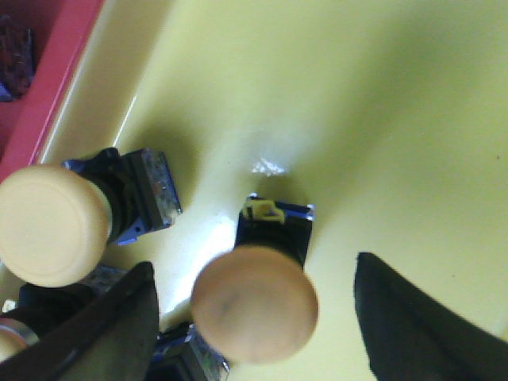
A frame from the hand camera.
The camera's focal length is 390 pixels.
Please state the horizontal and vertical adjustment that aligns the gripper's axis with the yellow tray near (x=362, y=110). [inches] In the gripper's frame, pointing the fingers straight at the yellow tray near (x=362, y=110) calls for a shift of 1.8 inches to the right and 1.6 inches up.
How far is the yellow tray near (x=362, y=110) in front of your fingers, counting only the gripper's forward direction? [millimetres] 73 millimetres from the fingertips.
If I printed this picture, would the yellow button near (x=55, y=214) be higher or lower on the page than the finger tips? The yellow button near (x=55, y=214) is higher in the picture.
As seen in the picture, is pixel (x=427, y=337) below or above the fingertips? Pixel (x=427, y=337) appears below the fingertips in the picture.
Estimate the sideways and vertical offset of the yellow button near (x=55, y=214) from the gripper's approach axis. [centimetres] Shift 5.9 centimetres to the left and 2.2 centimetres up.
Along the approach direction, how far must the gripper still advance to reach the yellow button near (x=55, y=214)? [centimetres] 0.6 centimetres along the approach axis.
